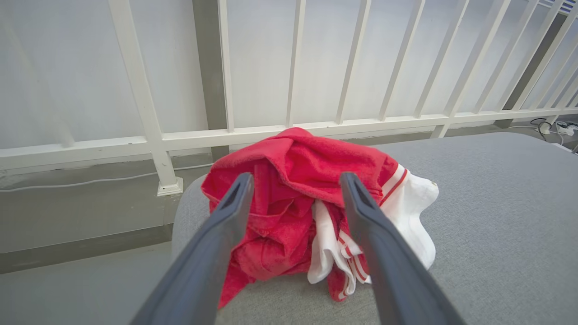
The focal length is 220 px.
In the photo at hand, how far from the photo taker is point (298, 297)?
19.3 cm

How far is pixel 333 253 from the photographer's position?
0.171 meters

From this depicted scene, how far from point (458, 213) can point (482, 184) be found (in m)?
0.109

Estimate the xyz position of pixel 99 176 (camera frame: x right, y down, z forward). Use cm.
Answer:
(-57.5, 4.5, 65.6)

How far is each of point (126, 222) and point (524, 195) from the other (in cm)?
87.0

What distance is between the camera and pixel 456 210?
0.296m

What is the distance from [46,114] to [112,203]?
0.269m

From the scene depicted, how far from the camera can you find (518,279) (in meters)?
0.212

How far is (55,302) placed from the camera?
446 mm

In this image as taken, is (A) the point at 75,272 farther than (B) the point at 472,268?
Yes

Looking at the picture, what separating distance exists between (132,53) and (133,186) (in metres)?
0.367

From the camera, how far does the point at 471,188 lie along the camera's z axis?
0.337m

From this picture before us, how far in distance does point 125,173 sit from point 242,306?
0.685 m

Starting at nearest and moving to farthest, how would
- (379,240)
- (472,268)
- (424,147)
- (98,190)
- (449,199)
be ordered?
(379,240) → (472,268) → (449,199) → (424,147) → (98,190)

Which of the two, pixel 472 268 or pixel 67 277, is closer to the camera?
pixel 472 268

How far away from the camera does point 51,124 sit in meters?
0.522

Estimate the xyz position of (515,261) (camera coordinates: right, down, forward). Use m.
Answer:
(0.254, 0.111, 0.231)

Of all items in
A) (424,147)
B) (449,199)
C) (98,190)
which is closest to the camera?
(449,199)

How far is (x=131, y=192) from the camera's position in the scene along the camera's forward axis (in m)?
0.625

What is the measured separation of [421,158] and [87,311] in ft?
2.441

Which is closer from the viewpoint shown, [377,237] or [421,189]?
[377,237]

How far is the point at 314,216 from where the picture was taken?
0.193 metres

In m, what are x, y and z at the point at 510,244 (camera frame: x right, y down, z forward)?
(0.266, 0.099, 0.250)
